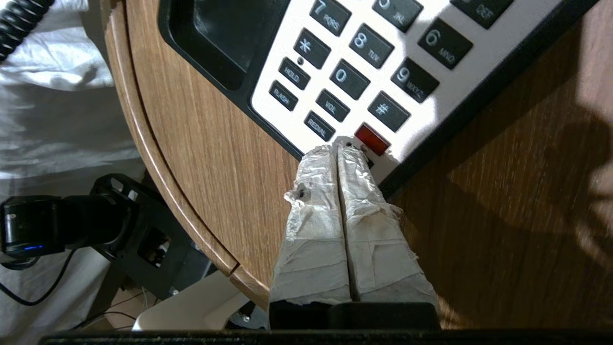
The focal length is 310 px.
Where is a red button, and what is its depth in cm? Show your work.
Position in the image: (372, 139)
Edge pixels: (359, 128), (384, 151)
Apparent size = sqrt((384 - 359)^2 + (151 - 128)^2) = 34 px
Actual size: about 1.4 cm
Distance = focal length * actual size / apparent size = 310 * 1.4 / 34 = 12.8 cm
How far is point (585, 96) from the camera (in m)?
0.121
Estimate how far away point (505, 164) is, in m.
0.141
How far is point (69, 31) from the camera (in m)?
0.362
